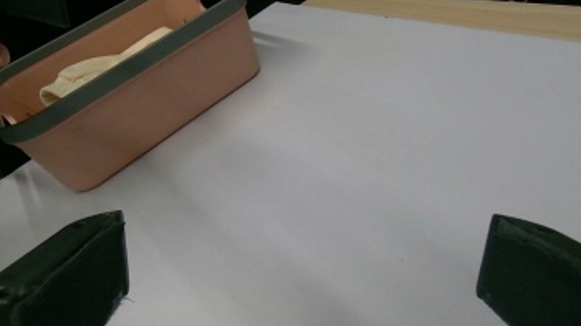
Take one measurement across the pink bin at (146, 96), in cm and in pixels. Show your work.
Physical size: about 24.1 cm
Edge pixels: (17, 145), (246, 15)
Size in pixels = sqrt((246 - 17)^2 + (145 - 15)^2) = 263 px
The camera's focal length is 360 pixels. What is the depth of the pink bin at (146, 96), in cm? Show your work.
Distance = focal length * physical size / size in pixels = 360 * 24.1 / 263 = 33.0 cm
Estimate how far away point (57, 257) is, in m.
0.065
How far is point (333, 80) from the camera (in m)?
0.356
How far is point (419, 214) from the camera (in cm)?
22.6
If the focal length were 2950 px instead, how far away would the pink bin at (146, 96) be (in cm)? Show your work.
Distance = focal length * physical size / size in pixels = 2950 * 24.1 / 263 = 270.3 cm
